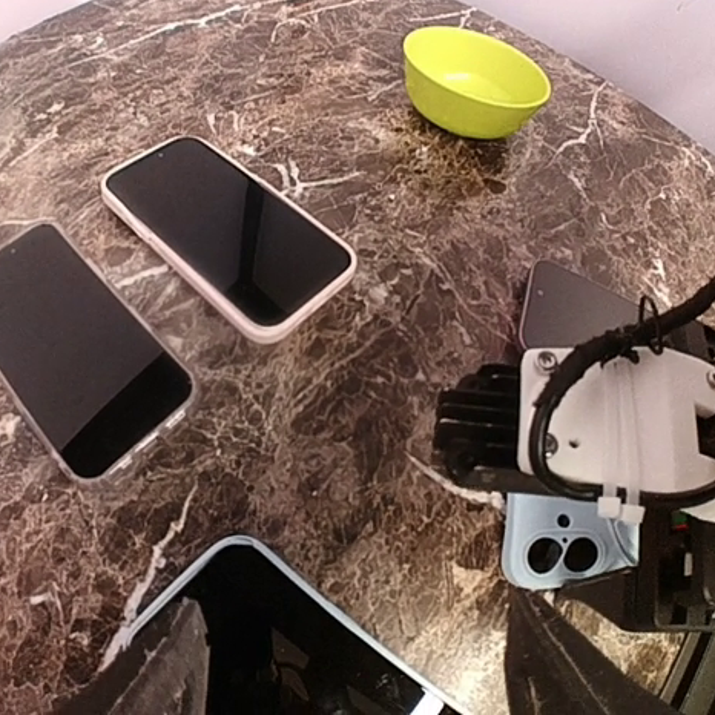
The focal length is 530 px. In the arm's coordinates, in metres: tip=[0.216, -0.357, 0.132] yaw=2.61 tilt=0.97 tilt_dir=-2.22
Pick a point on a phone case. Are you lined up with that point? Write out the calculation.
Phone case: at (263, 335)
Spot straight below the gripper: (312, 633)
Error right in the picture ≈ -0.025 m
Error up in the picture ≈ 0.133 m
Picture right, in the arm's axes = (cos(yaw), sin(yaw)) = (cos(2.61), sin(2.61)) = (-0.862, 0.507)
Picture up, in the arm's axes = (-sin(yaw), cos(yaw)) = (-0.507, -0.862)
Move = error right * picture right + error up * picture up = -0.025 * (-0.862, 0.507) + 0.133 * (-0.507, -0.862) = (-0.046, -0.127) m
Goal = tip + move = (0.216, -0.357) + (-0.046, -0.127) = (0.170, -0.484) m
Distance to move = sqrt((-0.046)^2 + (-0.127)^2) = 0.135 m
Lined up (within 0.02 m)? 0.135 >= 0.02, so no
